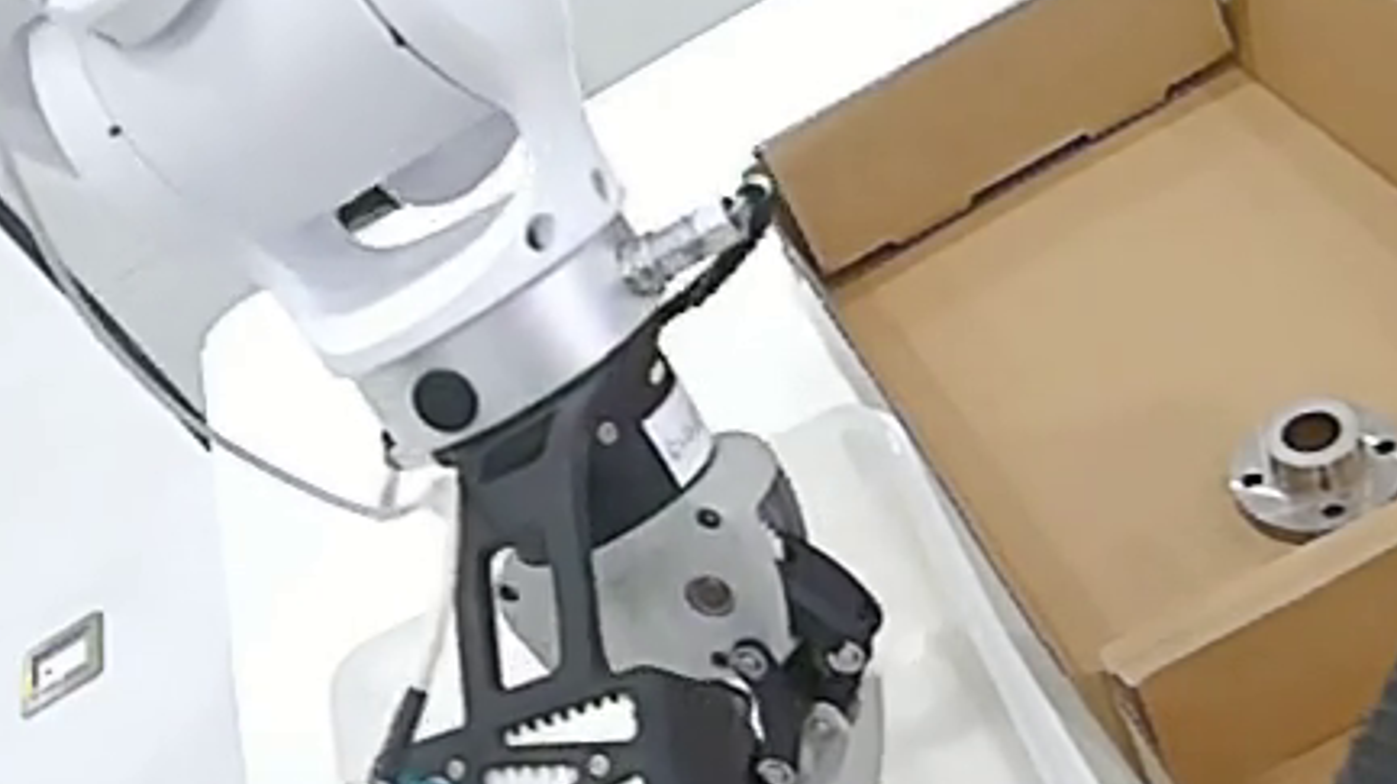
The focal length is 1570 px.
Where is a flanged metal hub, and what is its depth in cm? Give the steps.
Pixel: (1308, 462)
Edges: (1241, 508), (1391, 426)
Apparent size = √((1391 - 1241)² + (508 - 426)²) = 171 px
Actual size ≈ 5.4 cm
Distance = focal length · actual size / apparent size = 1570 · 5.4 / 171 = 49.6 cm
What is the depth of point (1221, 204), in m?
0.608
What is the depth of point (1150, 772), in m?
0.418
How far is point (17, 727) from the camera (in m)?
1.815
